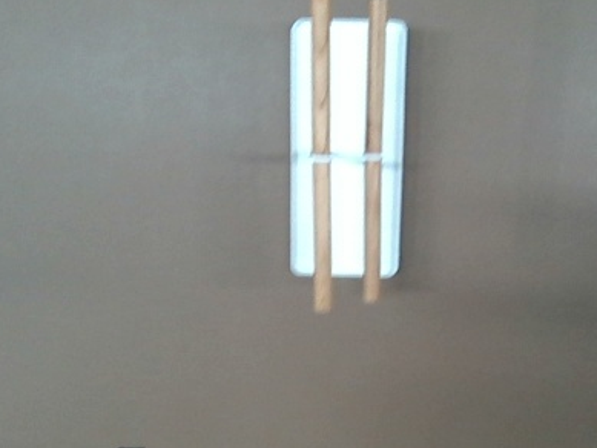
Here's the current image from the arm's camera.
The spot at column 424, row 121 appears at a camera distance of 57 centimeters.
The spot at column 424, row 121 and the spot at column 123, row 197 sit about 30 centimeters from each other.
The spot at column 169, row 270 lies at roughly 62 centimeters from the camera.
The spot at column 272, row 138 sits 59 centimeters from the camera.
